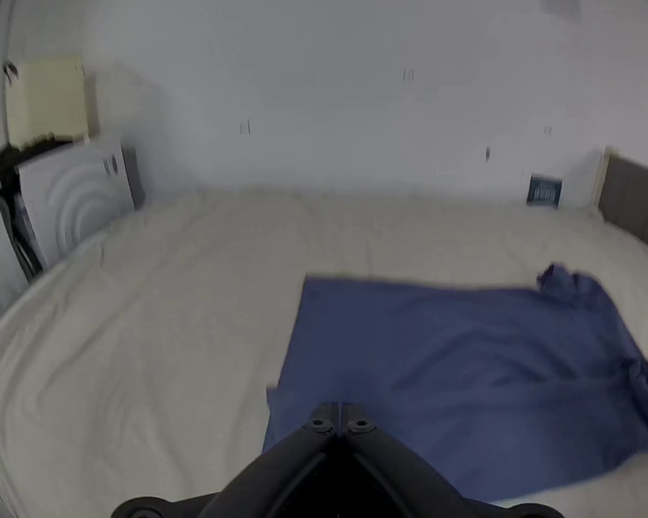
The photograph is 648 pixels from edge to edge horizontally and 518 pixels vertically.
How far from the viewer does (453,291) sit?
43.8 cm

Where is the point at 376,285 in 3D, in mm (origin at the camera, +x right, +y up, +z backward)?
(86, -43, -460)

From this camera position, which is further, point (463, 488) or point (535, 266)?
point (535, 266)

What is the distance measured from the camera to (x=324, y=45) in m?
0.88

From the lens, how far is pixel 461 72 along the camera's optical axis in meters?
0.84

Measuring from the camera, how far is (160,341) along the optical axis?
0.37 metres

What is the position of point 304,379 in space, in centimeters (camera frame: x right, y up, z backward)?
(-2.4, -13.9, -30.9)

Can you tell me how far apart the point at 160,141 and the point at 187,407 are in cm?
129.3

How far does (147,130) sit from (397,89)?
1.13m

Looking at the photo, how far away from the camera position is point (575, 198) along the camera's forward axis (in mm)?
950

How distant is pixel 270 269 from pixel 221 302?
0.12 meters

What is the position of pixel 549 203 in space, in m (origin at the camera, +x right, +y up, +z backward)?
(0.992, 0.268, -0.991)

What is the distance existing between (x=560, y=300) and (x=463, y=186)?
780 millimetres

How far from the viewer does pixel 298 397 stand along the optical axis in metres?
0.29

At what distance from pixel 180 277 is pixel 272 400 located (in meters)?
0.34

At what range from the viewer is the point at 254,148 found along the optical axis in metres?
1.11

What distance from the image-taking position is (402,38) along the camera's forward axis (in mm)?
821

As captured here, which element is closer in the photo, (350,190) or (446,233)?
(446,233)

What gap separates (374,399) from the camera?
280 mm

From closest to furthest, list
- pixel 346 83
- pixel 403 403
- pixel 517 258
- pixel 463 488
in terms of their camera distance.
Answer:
1. pixel 463 488
2. pixel 403 403
3. pixel 517 258
4. pixel 346 83

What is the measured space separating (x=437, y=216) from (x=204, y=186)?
1014 mm

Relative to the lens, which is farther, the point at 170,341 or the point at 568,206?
the point at 568,206

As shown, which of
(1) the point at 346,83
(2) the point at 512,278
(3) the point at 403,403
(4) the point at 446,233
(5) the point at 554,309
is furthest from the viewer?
(1) the point at 346,83
